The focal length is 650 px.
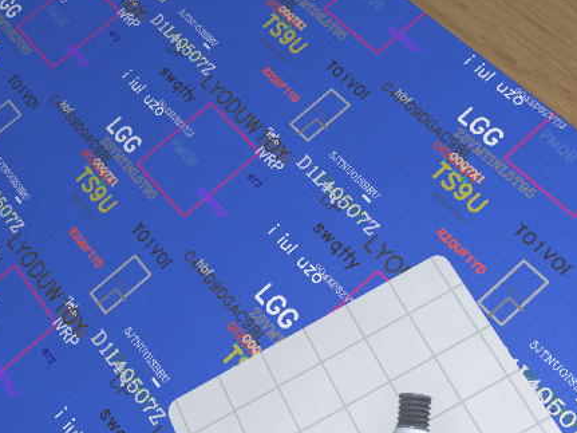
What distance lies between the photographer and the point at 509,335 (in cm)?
51.0

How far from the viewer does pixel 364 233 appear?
0.570 meters

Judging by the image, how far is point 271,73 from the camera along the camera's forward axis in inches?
26.00

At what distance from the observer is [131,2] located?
28.94 inches

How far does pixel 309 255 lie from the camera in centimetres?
57.3

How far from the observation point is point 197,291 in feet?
1.904
